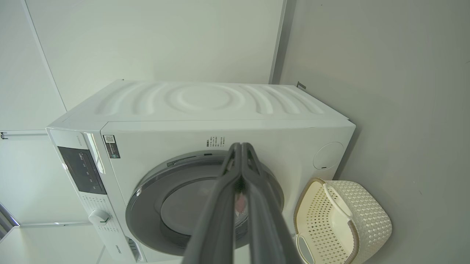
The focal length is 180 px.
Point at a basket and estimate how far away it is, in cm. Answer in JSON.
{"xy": [371, 216], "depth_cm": 43.3}
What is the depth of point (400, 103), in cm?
41.2
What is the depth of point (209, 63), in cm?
86.9
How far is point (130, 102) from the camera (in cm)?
50.3
